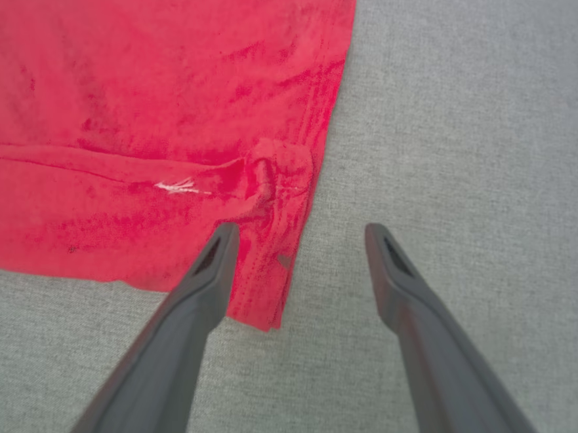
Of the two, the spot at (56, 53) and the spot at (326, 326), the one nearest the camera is the spot at (326, 326).
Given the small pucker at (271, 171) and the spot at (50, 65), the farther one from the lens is the spot at (50, 65).
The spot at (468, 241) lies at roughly 7.1 inches from the camera.
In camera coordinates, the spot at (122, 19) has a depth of 7.9 inches.
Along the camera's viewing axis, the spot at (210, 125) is 7.2 inches out.
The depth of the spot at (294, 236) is 6.4 inches.
